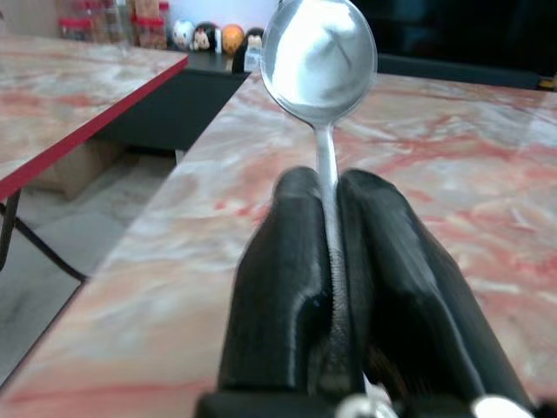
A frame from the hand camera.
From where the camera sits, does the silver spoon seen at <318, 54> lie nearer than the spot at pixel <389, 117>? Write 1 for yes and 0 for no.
1
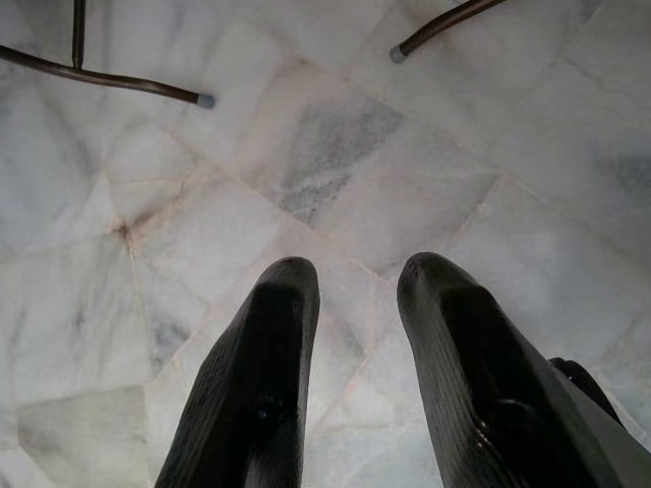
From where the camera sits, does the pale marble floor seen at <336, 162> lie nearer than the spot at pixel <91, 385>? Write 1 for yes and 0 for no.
1
